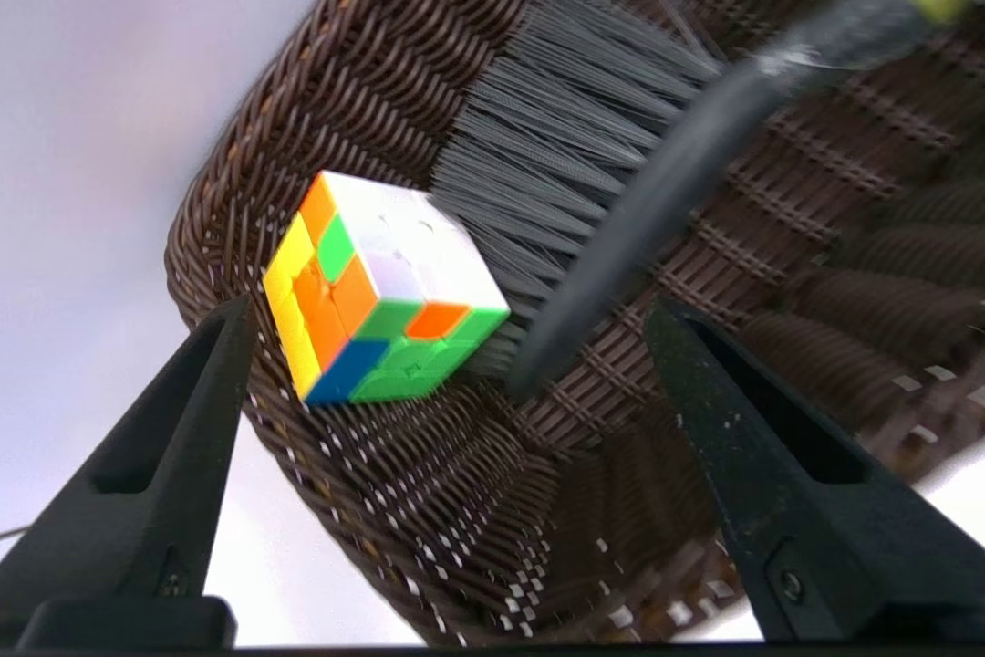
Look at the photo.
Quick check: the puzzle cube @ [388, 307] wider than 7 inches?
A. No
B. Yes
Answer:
A.
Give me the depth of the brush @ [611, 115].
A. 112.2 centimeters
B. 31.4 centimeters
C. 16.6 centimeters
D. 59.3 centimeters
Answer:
C.
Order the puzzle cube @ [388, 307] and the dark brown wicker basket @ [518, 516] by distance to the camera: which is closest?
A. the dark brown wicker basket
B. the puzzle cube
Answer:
B.
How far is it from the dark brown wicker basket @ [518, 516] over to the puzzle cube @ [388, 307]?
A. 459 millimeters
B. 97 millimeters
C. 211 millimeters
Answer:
B.
